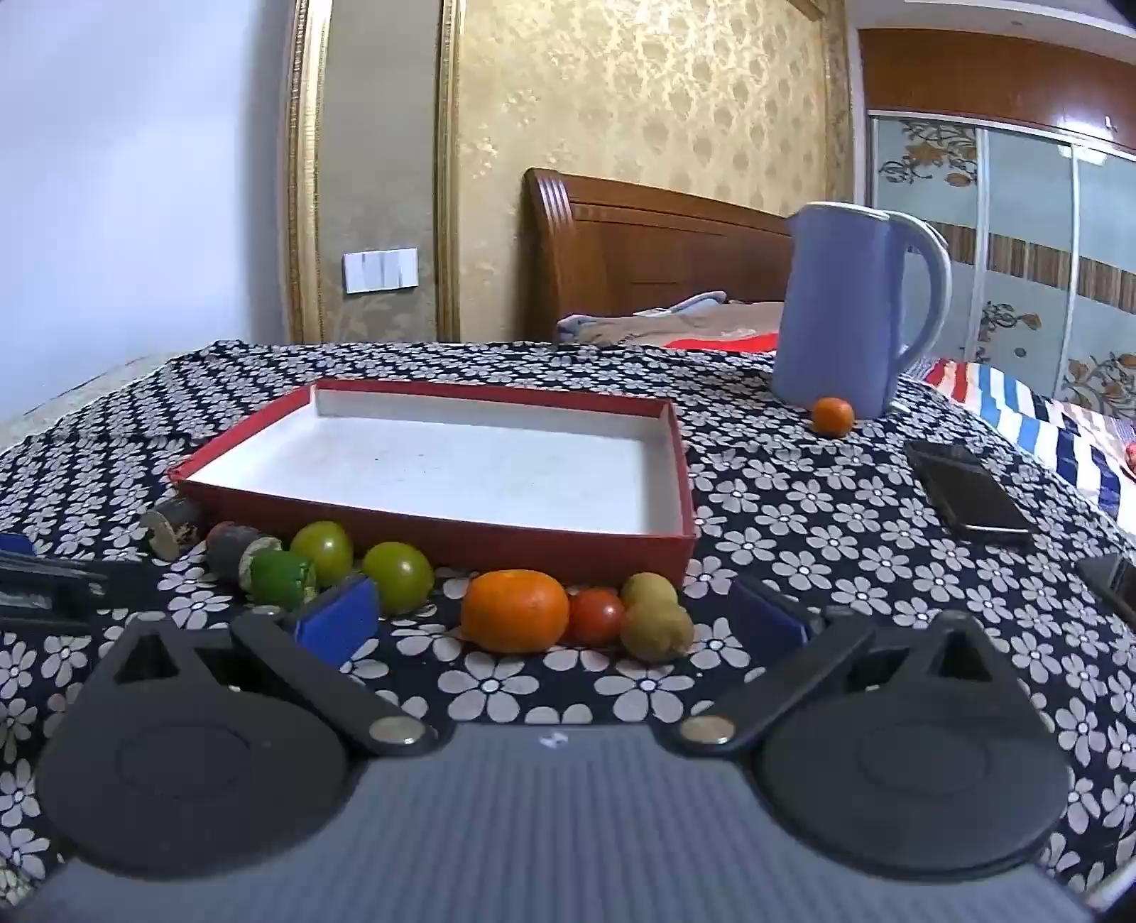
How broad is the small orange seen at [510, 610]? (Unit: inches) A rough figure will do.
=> 2 inches
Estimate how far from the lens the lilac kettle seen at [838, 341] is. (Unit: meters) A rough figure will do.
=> 0.50 meters
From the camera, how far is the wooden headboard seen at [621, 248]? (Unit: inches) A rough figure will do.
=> 58 inches
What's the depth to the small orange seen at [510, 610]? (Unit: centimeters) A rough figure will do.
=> 20 centimeters
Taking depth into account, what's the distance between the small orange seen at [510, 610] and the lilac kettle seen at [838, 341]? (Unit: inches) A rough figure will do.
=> 19 inches
